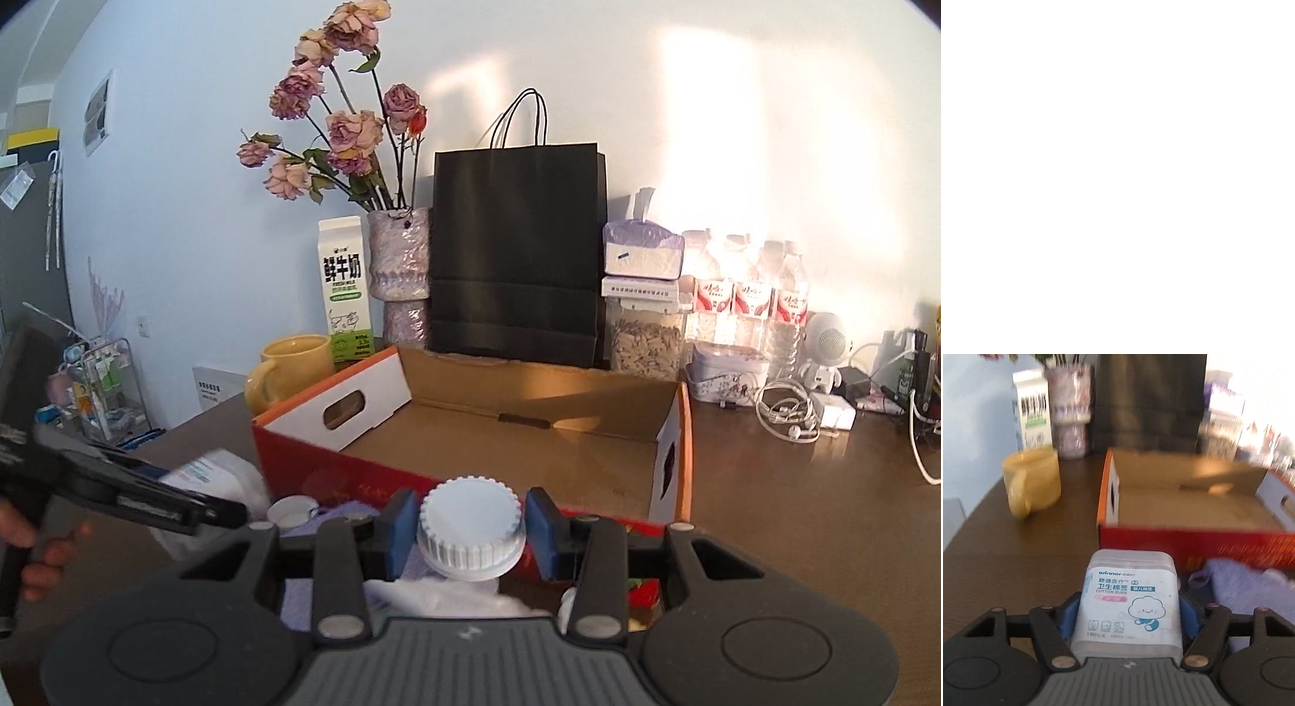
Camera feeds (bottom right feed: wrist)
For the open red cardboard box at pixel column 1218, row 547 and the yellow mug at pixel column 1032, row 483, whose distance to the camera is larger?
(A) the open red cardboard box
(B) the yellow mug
(B) the yellow mug
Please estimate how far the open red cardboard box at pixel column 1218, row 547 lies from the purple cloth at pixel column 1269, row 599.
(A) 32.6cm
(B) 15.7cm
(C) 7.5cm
(C) 7.5cm
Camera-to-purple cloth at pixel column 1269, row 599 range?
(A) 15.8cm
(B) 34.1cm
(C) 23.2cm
(A) 15.8cm
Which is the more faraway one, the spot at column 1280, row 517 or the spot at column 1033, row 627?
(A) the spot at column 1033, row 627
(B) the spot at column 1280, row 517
(B) the spot at column 1280, row 517
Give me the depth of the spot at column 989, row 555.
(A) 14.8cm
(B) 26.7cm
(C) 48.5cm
(B) 26.7cm
